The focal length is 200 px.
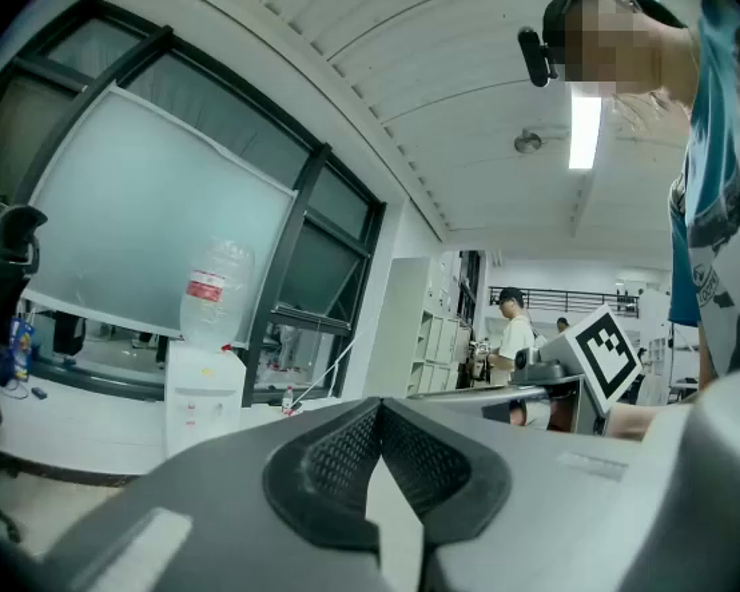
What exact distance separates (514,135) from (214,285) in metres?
2.280

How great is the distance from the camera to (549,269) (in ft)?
17.368

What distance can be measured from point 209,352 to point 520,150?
2.087 metres

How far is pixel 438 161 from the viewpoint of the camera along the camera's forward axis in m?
1.785

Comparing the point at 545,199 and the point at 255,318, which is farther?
the point at 545,199

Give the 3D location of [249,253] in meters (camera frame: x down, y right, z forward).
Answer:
(-0.179, -0.500, 0.765)

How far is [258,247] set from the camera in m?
1.303

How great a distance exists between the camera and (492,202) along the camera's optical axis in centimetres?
209.3

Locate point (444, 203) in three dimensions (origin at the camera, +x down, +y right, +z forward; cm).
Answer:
(-120.9, 95.1, 241.0)

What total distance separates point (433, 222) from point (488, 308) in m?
4.958

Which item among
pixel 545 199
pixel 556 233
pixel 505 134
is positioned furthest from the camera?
pixel 556 233

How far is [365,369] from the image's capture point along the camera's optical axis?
1.725 meters

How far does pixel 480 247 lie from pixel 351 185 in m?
1.957

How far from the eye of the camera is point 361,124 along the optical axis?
1.411 meters

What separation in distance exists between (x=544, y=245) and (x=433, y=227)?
1.534 meters

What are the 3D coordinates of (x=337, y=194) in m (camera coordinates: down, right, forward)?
(-1.015, -0.331, 1.898)

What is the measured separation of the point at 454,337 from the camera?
170.7cm

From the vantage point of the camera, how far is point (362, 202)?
2191 millimetres

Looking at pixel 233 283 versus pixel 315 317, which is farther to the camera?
pixel 315 317

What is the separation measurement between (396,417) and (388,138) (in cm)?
219.5

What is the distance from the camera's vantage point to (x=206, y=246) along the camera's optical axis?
0.629 metres

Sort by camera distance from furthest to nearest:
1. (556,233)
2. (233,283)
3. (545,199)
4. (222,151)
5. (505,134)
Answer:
(556,233) > (545,199) > (505,134) > (222,151) > (233,283)

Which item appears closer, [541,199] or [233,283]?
[233,283]
